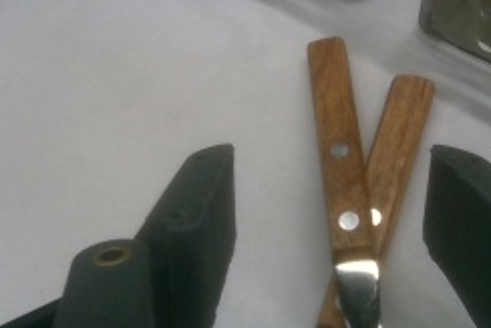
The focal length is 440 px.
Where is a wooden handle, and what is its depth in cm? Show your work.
Location: (337, 131)
Edge pixels: (321, 152), (361, 147)
Apparent size = sqrt((361 - 321)**2 + (152 - 147)**2) = 40 px
Real size ~ 1.3 cm
Distance = focal length * real size / apparent size = 440 * 1.3 / 40 = 14.3 cm
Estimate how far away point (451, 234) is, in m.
0.088
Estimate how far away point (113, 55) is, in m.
0.208
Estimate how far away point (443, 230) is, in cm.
9.1
